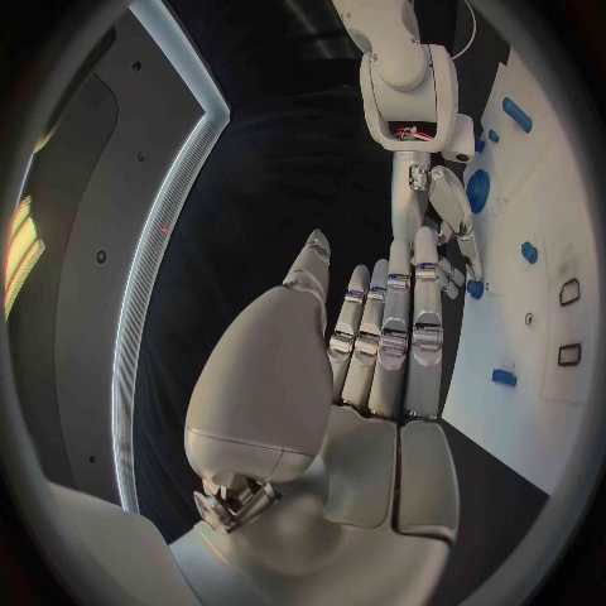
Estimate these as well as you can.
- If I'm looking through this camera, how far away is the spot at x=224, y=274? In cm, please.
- 77.3 centimeters
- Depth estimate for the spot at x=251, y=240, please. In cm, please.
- 74.8 centimeters
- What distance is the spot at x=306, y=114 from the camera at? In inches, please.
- 31.1 inches
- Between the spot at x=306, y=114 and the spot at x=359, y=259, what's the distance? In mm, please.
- 817 millimeters
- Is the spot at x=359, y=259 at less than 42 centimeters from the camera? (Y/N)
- N
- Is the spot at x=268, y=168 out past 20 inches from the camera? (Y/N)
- Y
